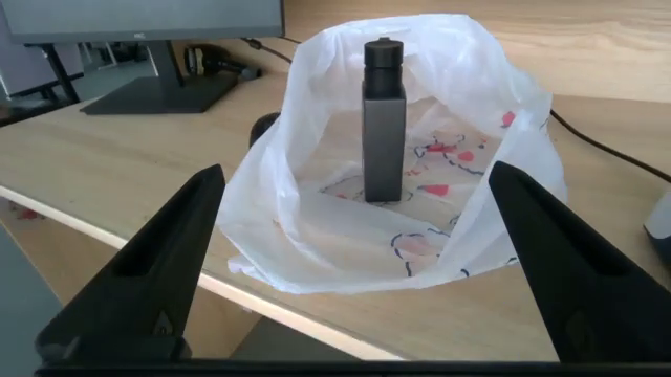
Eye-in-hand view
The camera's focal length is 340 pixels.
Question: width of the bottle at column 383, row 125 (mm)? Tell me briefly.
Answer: Around 34 mm, I'd say.

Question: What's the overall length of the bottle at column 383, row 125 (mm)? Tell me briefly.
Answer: Approximately 142 mm.

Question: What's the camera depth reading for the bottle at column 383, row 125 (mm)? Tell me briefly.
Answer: Approximately 280 mm.

